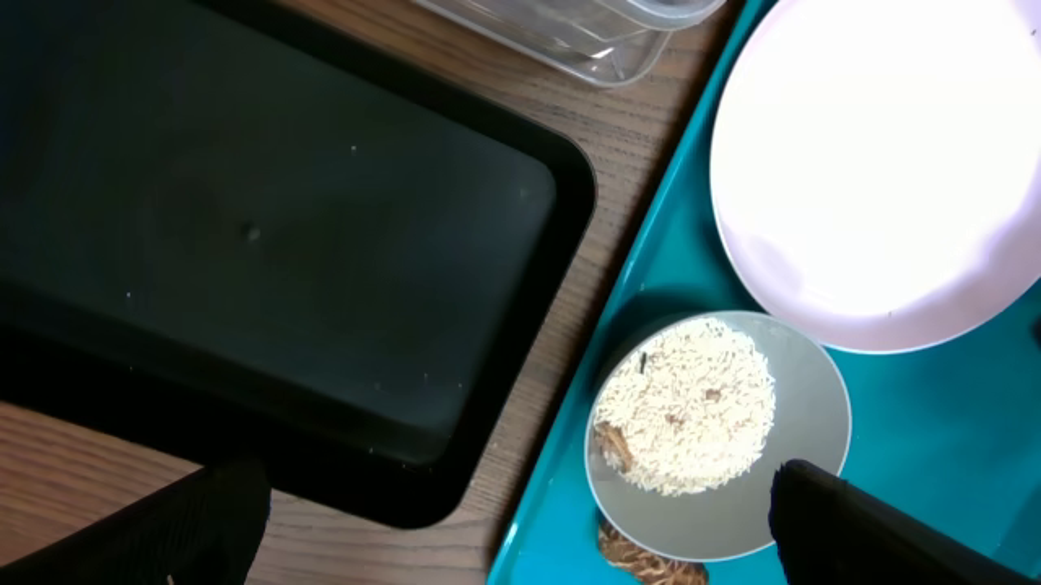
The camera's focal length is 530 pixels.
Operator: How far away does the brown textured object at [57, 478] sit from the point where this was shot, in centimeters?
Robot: Around 26.2 cm.
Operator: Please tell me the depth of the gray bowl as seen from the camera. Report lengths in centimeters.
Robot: Close to 24.8 cm.
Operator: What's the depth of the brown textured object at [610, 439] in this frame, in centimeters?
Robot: 26.0 cm, roughly.
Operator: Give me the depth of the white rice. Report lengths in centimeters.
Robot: 25.8 cm.
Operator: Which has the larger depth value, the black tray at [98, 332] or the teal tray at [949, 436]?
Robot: The teal tray, I'd say.
